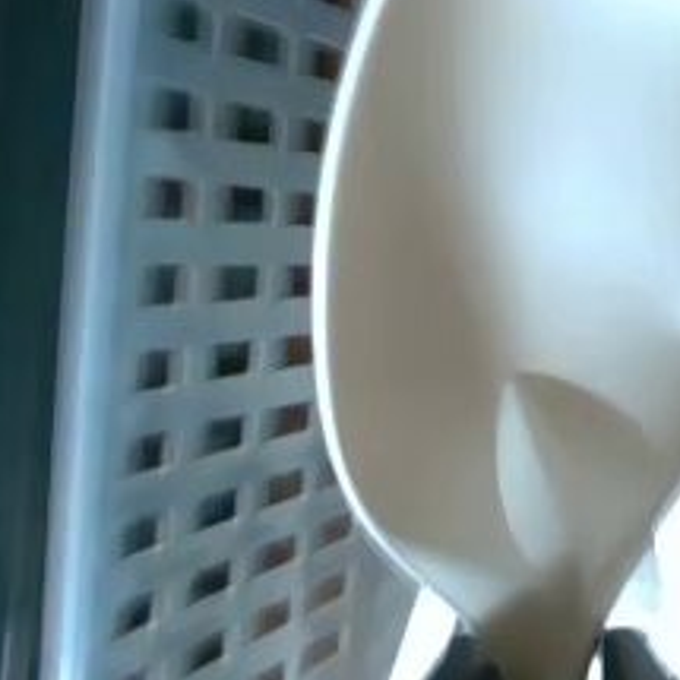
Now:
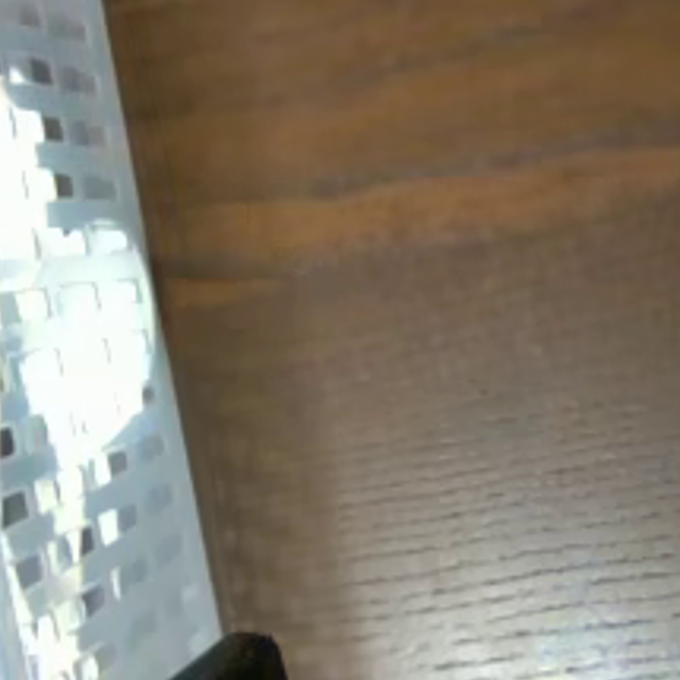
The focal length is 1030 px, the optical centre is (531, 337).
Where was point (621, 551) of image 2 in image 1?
out of view
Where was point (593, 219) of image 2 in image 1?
out of view
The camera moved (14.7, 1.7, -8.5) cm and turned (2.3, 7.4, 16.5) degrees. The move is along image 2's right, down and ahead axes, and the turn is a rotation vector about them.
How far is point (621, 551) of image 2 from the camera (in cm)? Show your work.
Match in image 1: out of view, so can't triangulate
Depth by eye ≈ 26.6 cm
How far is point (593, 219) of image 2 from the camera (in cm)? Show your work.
Match in image 1: out of view, so can't triangulate
Depth by eye ≈ 25.7 cm
